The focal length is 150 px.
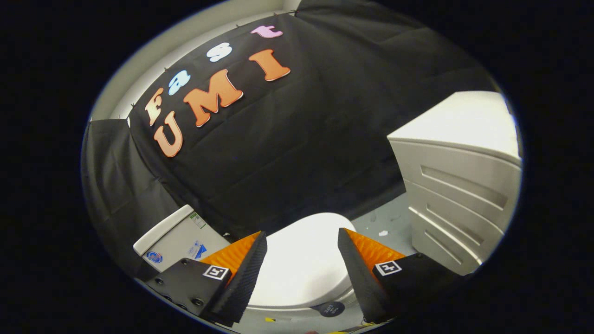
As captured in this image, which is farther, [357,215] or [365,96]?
[357,215]

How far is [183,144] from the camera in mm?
837

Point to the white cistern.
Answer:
(179, 240)

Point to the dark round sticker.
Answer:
(332, 308)

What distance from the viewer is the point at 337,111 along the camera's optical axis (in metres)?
0.840

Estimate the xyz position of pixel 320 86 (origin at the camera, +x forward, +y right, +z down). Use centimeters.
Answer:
(78.8, 12.1, -60.8)

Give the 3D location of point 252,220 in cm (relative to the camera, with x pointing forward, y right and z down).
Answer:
(104.7, -36.5, 40.1)

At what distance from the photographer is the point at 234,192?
0.970 metres

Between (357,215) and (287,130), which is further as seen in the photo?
(357,215)

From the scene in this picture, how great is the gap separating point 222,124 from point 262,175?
45.9cm

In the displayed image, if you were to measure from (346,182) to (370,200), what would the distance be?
257mm

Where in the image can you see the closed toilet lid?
(303, 259)

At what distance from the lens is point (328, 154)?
36.00 inches

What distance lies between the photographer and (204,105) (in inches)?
30.14

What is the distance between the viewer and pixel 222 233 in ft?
3.641

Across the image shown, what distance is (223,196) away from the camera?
981 millimetres

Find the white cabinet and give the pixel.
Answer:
[457, 195]

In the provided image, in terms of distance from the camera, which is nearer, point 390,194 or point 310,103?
point 310,103

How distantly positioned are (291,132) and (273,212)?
627 mm

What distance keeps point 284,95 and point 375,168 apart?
797 mm

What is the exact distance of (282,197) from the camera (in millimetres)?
989
